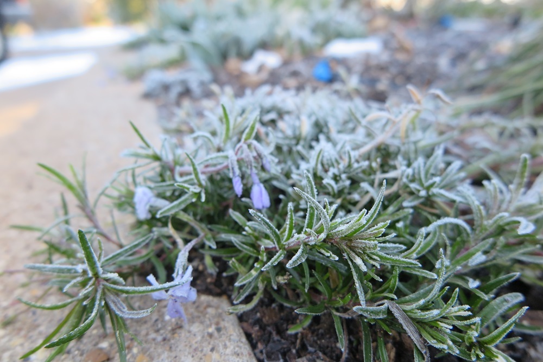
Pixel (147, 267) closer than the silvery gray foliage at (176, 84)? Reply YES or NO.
YES.
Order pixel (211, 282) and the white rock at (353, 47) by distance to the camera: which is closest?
Pixel (211, 282).
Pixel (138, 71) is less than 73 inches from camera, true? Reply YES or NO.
YES.
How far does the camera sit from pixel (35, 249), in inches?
19 inches.
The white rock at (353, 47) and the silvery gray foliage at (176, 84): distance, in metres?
0.44 metres.
